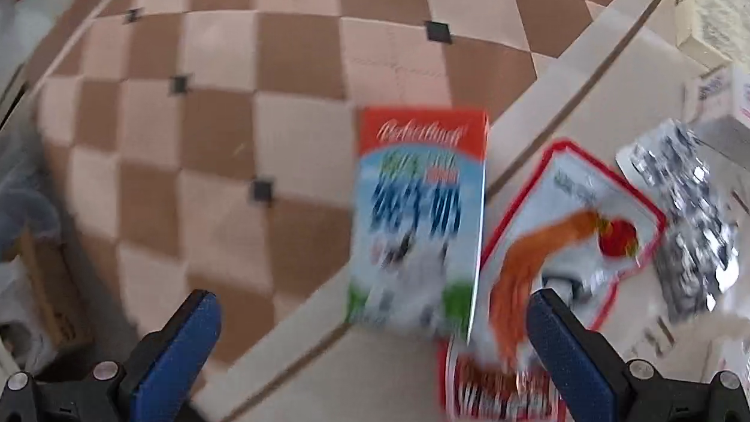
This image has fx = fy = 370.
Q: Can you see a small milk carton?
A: yes
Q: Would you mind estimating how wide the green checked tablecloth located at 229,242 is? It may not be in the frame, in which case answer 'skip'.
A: skip
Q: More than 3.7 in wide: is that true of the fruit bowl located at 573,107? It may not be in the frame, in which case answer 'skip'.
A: skip
